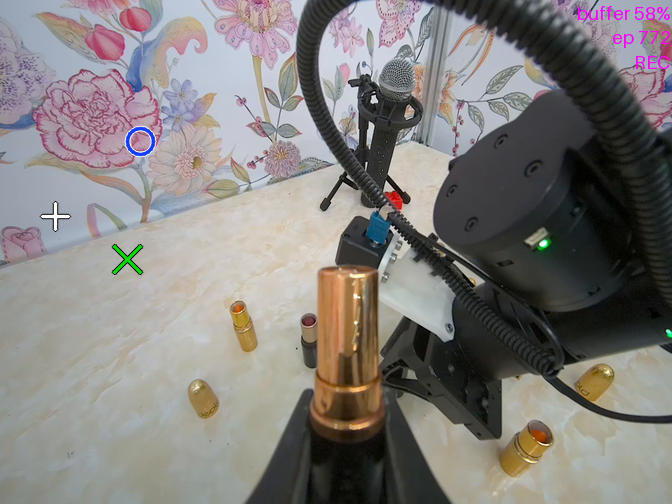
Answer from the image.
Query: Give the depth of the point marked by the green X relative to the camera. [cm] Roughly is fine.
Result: 44 centimetres
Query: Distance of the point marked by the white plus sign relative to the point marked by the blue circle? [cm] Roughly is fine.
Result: 17 centimetres
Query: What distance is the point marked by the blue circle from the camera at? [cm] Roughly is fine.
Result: 49 centimetres
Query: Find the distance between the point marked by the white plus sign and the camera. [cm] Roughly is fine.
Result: 47 centimetres
